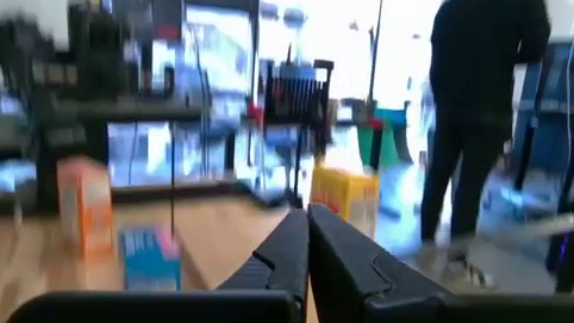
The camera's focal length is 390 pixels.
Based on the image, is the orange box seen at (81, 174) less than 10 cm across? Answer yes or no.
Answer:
Yes
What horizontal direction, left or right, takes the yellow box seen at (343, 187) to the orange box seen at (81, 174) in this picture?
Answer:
Left
